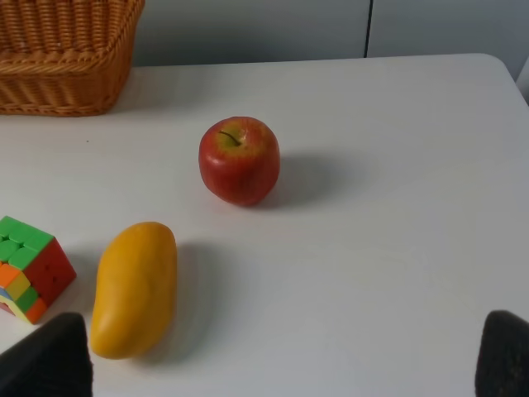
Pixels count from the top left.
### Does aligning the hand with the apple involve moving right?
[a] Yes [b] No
b

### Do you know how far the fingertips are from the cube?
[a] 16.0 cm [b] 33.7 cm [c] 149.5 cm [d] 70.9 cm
b

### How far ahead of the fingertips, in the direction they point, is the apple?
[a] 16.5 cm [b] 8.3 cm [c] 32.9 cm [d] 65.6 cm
c

